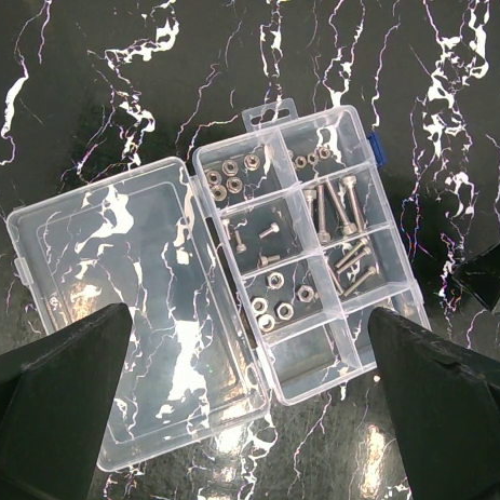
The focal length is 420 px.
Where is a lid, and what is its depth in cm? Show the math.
Pixel: (125, 238)
Endpoints: (89, 185), (184, 444)
Apparent size = √((184 − 89)² + (444 − 185)²) = 276 px
Actual size ≈ 21.1 cm
Depth = focal length × actual size ÷ apparent size = 420 × 21.1 ÷ 276 = 32.1 cm
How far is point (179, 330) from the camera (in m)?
0.330
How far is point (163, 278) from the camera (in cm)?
32.8
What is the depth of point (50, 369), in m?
0.091
